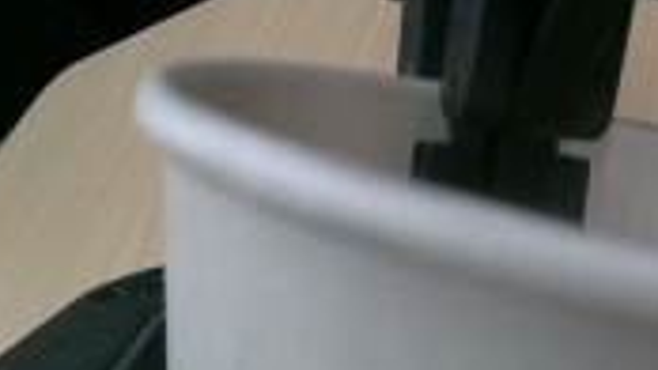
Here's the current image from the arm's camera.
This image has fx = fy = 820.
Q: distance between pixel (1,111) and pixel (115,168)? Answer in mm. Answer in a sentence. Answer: Taking depth into account, pixel (1,111) and pixel (115,168) are 1075mm apart.
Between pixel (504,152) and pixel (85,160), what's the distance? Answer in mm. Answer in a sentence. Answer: The vector from pixel (504,152) to pixel (85,160) has a length of 419mm.
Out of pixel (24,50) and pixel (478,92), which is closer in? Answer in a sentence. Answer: Of pixel (478,92) and pixel (24,50), the one nearer the lens is pixel (478,92).
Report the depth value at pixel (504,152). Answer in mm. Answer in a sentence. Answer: The depth of pixel (504,152) is 104mm.
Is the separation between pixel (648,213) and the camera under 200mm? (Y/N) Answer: Y
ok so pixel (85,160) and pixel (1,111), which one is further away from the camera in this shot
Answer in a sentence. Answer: For pixel (85,160) versus pixel (1,111), the deeper object is pixel (1,111).
